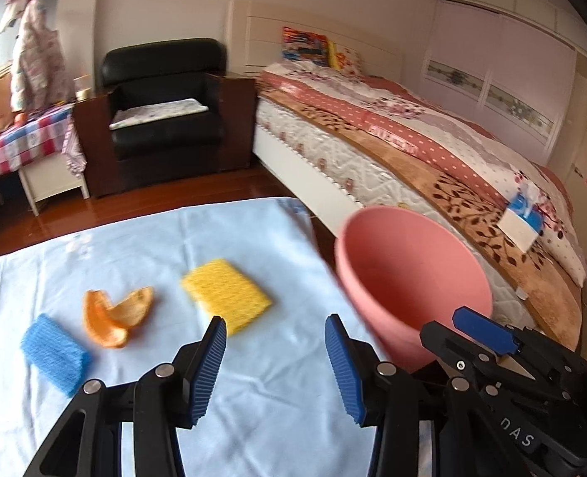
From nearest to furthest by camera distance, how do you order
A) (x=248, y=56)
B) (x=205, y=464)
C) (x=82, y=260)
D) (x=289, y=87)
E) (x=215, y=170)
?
(x=205, y=464) < (x=82, y=260) < (x=289, y=87) < (x=215, y=170) < (x=248, y=56)

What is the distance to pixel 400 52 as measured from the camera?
2004 mm

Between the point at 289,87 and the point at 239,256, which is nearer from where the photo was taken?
the point at 239,256

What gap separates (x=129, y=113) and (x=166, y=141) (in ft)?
1.01

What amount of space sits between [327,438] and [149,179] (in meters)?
1.34

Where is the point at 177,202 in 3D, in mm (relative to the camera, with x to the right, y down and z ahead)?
(-553, -181, 1142)

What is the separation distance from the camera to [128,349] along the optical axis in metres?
0.18

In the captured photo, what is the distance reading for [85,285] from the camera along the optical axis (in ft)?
0.70

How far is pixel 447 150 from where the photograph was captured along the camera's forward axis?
0.57m

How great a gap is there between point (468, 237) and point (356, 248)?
338 mm

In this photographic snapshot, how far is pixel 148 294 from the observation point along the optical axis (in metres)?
0.22

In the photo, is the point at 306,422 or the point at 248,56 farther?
the point at 248,56

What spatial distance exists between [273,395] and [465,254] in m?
0.33

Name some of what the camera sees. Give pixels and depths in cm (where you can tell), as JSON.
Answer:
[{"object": "tissue box", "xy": [522, 219]}, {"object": "checked-cloth side table", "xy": [7, 146]}, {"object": "pink bin", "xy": [413, 282], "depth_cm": 41.1}, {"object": "light blue tablecloth", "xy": [146, 246], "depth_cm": 27.1}, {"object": "black armchair", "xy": [162, 99], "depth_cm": 125.5}, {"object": "bed", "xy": [425, 158], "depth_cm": 62.0}]

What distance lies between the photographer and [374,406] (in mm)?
64

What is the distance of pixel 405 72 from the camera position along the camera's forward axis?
226.1cm

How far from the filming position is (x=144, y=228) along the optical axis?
0.935 ft

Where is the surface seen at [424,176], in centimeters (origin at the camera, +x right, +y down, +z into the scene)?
(34.0, -16.5, 59.4)
